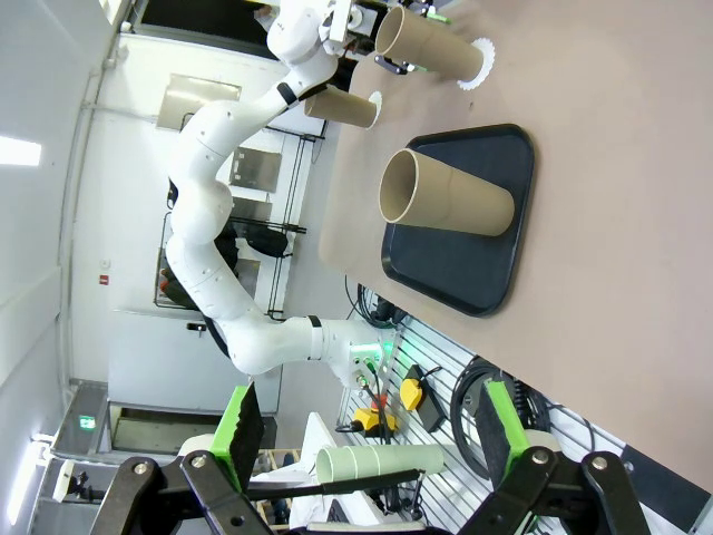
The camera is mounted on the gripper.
The range from the camera to the spot at pixel 40,336 is 2.9 meters.
The distance from the camera to the spot at pixel 111,334 is 3.7 meters.
The camera's distance to the spot at pixel 470,73 comes out to 0.6 meters.
